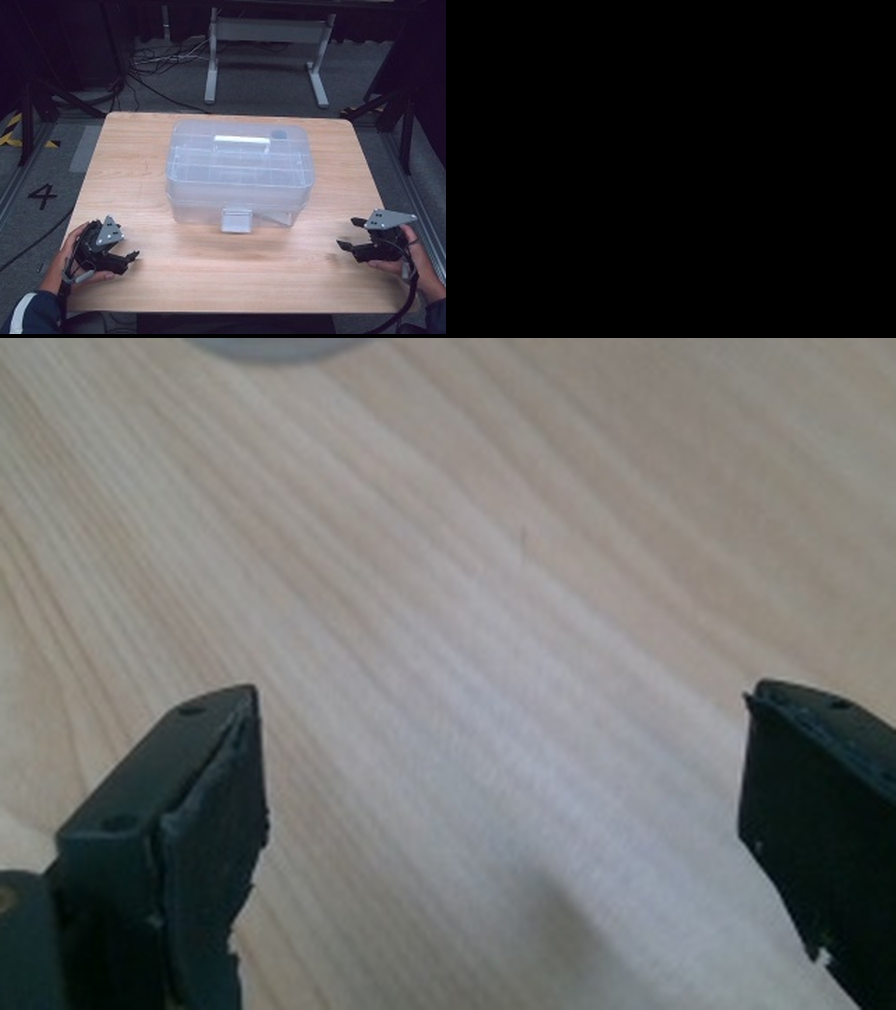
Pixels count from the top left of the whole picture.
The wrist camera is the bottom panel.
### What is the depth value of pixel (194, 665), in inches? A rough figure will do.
Depth: 6 inches.

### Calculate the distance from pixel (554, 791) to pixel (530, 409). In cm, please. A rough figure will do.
I get 9 centimetres.

